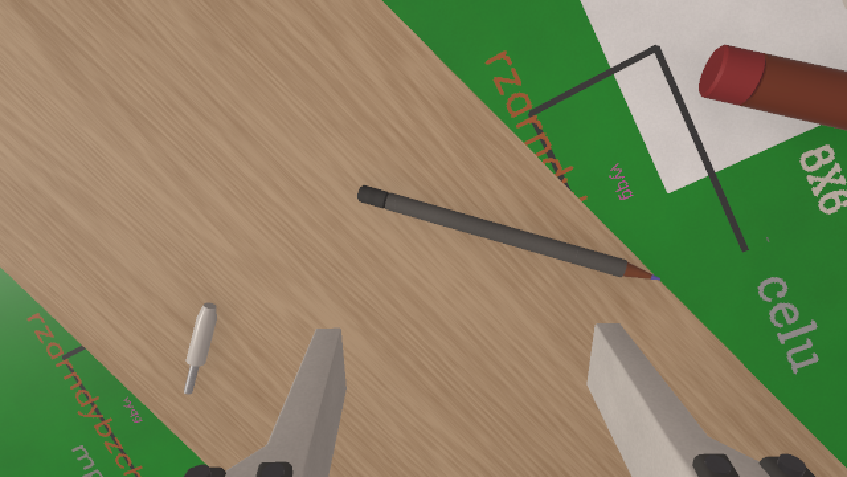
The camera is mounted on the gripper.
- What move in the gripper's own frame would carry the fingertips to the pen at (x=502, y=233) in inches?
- Right 0.7 inches, up 0.9 inches, forward 2.0 inches.
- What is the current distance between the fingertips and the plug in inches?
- 5.4 inches.
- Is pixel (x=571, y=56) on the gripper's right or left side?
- Right.
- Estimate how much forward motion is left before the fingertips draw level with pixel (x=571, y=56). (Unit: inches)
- 2.7 inches.
